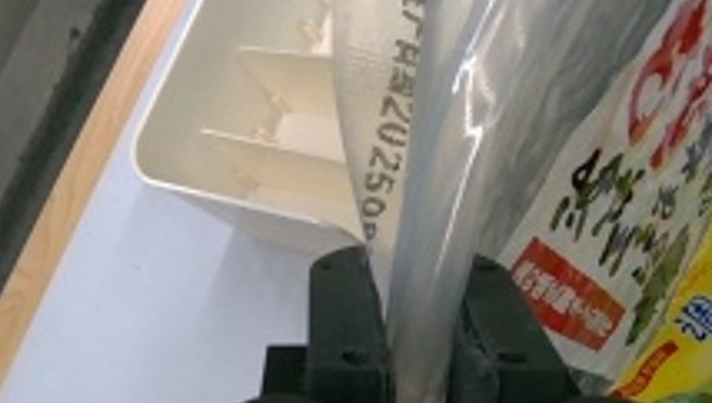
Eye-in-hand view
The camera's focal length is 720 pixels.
1. Camera-to-point column 311, row 371 range? Give it in centimeters. Reply in plain English.
Around 7.6 centimeters.
2. Tell me: point column 490, row 164 or point column 510, row 241, which is nearer the camera? Reply in plain English.
It looks like point column 490, row 164 is nearer.
3. I need to know: is point column 247, row 191 over 20 centimeters from the camera? (yes/no)
yes
4. Depth reading at point column 424, row 231? Give it in centimeters. Reply in plain English.
Maybe 9.0 centimeters.
5. Camera-wise, point column 457, row 48 or point column 274, row 341, which is closer? Reply in plain English.
Point column 457, row 48 is nearer.
6. Q: distance between point column 247, row 191 and point column 510, row 241? Give it in centimeters. Reply in plain English.
Around 30.8 centimeters.
7. How far is point column 457, row 48 away from point column 311, row 371? Give it in centimeters. Reply in plain English.
About 4.1 centimeters.
